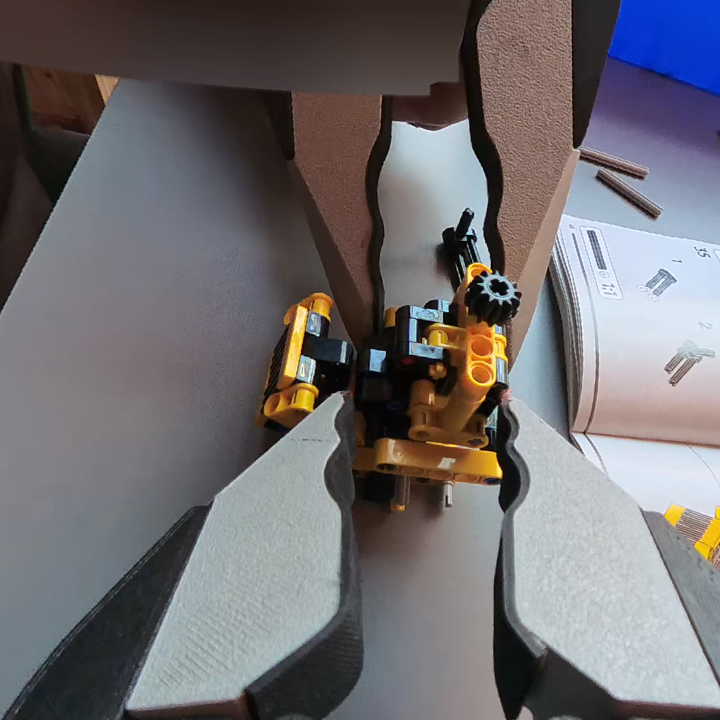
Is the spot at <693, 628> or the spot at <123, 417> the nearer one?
The spot at <693, 628>.
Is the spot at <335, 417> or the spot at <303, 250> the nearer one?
The spot at <335, 417>.
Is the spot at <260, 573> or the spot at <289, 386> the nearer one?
The spot at <260, 573>.
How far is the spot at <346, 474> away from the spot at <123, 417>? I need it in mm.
About 95mm.
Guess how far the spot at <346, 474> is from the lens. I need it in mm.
About 115mm.
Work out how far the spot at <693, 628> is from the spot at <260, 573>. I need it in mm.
About 63mm.
